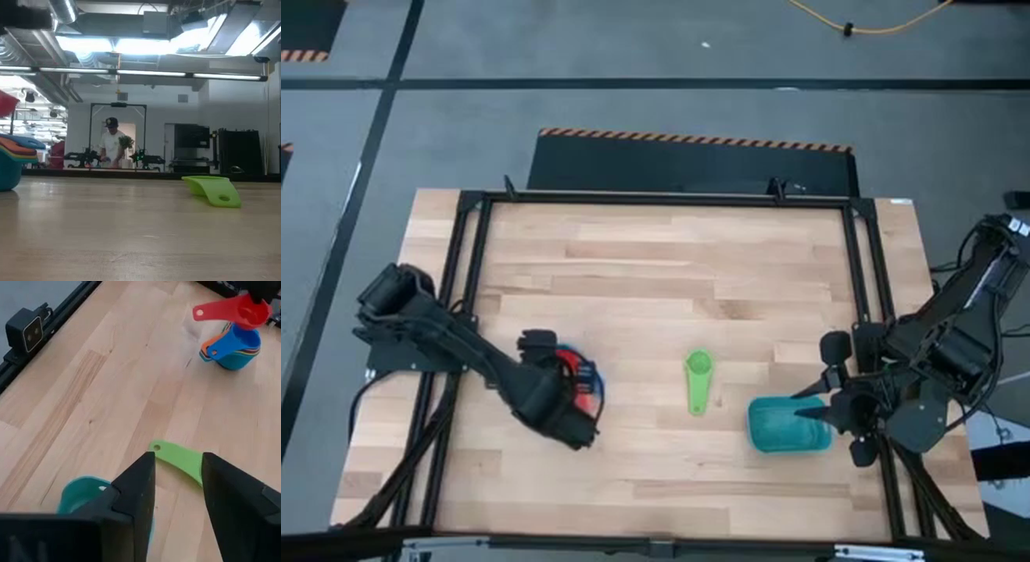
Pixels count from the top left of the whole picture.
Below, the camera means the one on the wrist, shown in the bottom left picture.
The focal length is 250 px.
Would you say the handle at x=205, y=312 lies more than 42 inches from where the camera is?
No.
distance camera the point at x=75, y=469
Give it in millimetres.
Depth: 346 millimetres.
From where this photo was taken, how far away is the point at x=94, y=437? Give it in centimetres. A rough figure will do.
The depth is 38 centimetres.
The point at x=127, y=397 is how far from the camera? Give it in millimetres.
Estimated at 424 millimetres.
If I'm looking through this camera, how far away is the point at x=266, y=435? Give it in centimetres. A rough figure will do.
Depth: 47 centimetres.
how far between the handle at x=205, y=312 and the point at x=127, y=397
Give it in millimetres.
About 212 millimetres, straight-line.
